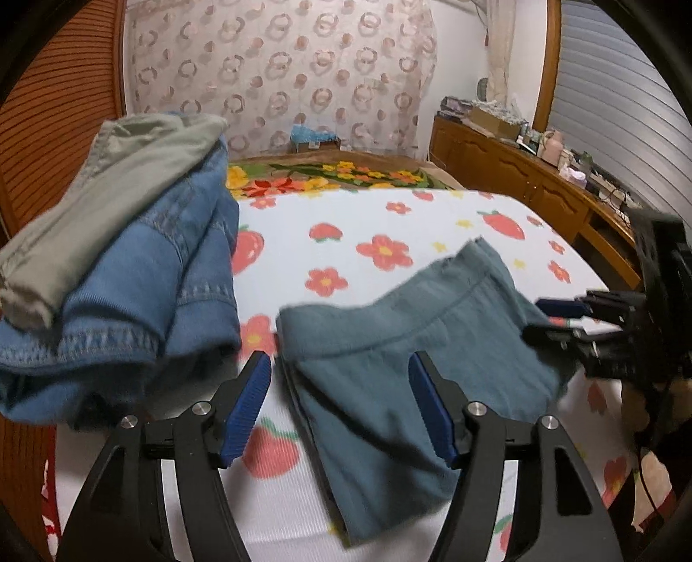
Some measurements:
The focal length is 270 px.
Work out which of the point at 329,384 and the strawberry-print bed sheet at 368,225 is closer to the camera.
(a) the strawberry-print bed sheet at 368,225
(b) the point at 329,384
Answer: b
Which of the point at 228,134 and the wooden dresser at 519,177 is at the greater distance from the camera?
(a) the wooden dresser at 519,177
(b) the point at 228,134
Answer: b
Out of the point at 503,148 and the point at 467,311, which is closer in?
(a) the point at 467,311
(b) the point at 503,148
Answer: a
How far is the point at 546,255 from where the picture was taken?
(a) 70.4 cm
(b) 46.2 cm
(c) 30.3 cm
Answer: c
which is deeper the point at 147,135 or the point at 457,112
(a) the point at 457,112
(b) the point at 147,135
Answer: a
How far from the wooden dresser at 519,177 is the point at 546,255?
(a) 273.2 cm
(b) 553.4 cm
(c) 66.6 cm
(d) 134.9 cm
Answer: d
